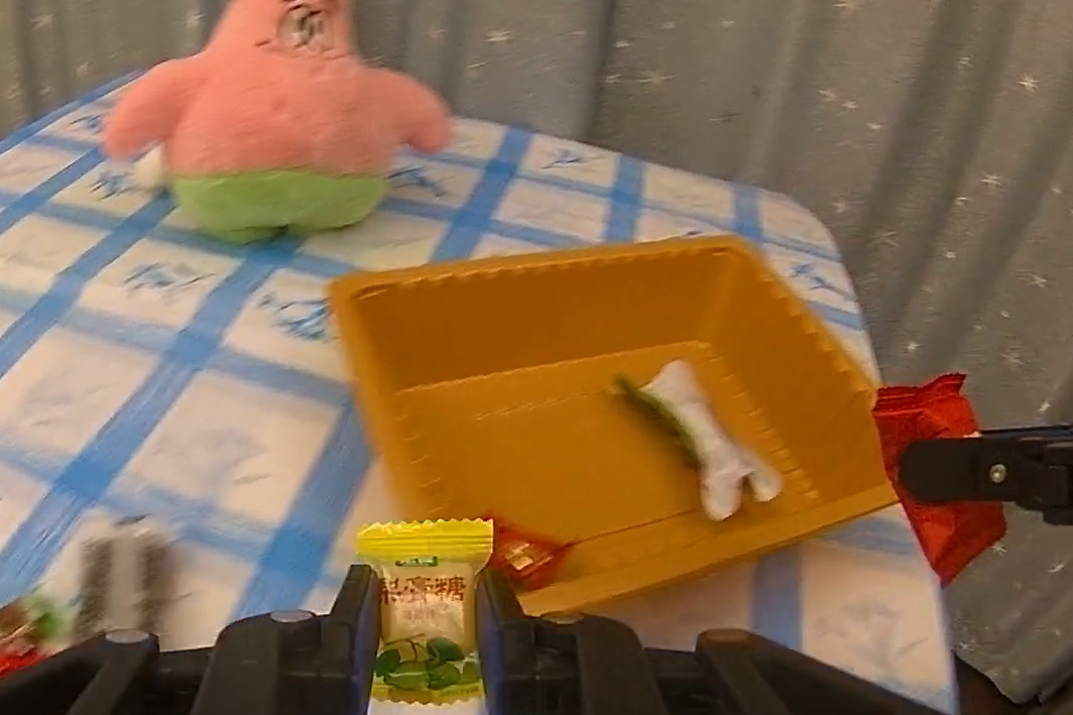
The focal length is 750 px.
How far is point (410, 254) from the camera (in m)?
0.535
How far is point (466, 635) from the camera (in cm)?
14.2
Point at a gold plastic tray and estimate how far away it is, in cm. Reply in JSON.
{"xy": [487, 365], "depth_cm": 43.7}
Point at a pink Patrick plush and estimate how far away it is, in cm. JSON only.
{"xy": [274, 128], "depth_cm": 44.8}
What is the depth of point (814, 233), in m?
0.647
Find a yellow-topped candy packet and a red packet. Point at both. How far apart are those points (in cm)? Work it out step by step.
Yellow-topped candy packet: at (431, 565), depth ≈ 15.2 cm
Red packet: at (952, 533), depth ≈ 18.7 cm
Offset across the image ≈ 15.9 cm
Depth offset = 18.7 - 15.2 = 3.5 cm
Total distance = sqrt(offset across the image^2 + depth offset^2) = sqrt(15.9^2 + 3.5^2) = 16.3 cm
